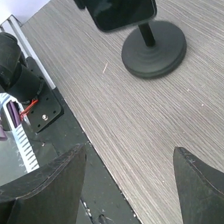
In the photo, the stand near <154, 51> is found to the right of the gripper.
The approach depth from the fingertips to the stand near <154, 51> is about twenty-six centimetres.
